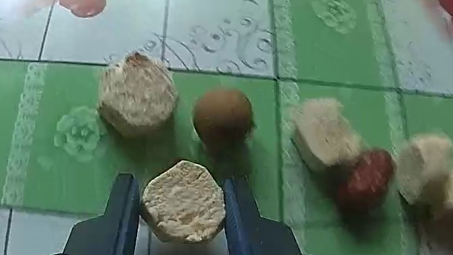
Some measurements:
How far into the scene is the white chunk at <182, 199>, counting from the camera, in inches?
4.4 inches
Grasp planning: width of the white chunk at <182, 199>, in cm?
2.2 centimeters
